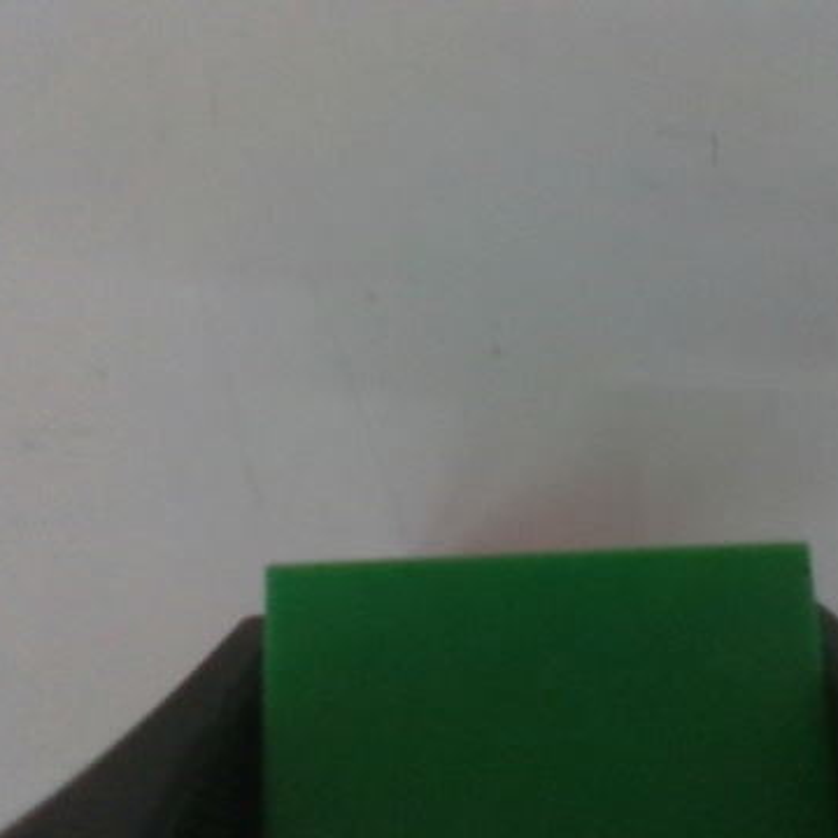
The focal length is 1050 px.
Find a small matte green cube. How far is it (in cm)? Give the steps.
Position in the image: (571, 694)
Endpoints: (266, 691), (820, 691)
Size in the image = 820 − 266 = 554 px
Actual size ≈ 5.2 cm
Distance = focal length × actual size ÷ size in the image = 1050 × 5.2 ÷ 554 = 9.9 cm
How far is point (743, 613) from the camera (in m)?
0.10
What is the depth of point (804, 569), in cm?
17.4
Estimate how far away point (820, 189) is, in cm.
23.5
